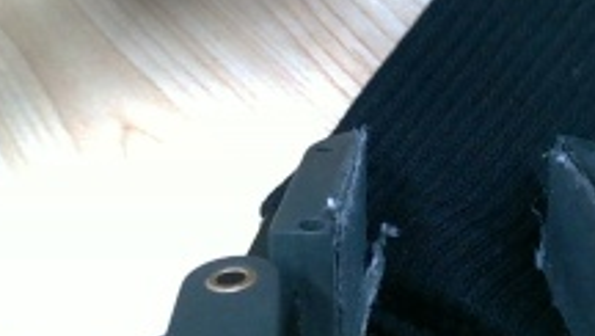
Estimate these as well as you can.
Euclidean distance the surface at (147, 218) to the surface at (70, 279): 1.9cm
Euclidean distance the surface at (279, 61) to the surface at (428, 246): 7.3cm
Euclidean distance the surface at (340, 304) to the surface at (125, 257): 7.8cm
camera range to the surface at (340, 304): 7.2cm
the surface at (125, 257) depth estimate: 13.7cm
estimated depth of the surface at (428, 246): 10.2cm
the surface at (530, 318) depth estimate: 9.1cm
depth reading for the surface at (279, 61): 15.7cm
